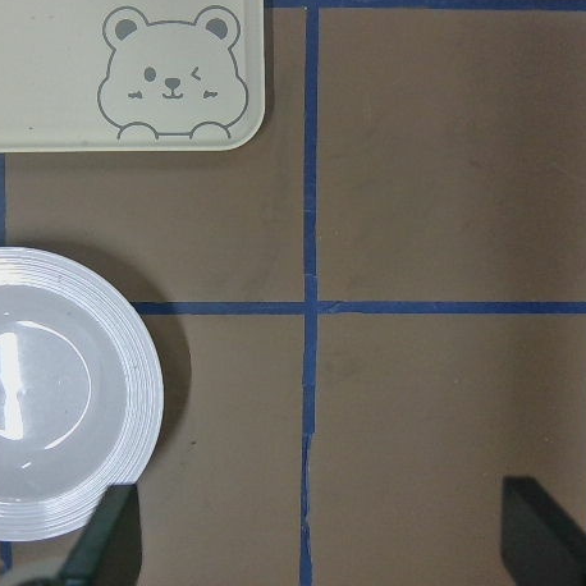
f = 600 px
> What's the horizontal offset of the plate @ (12, 374) from the tool tip in this view?
1. right 21.7 cm 2. left 21.7 cm
2
> Along the viewing direction, how far away is the plate @ (12, 374)?
1. 84.4 cm 2. 152.5 cm 3. 46.7 cm
3
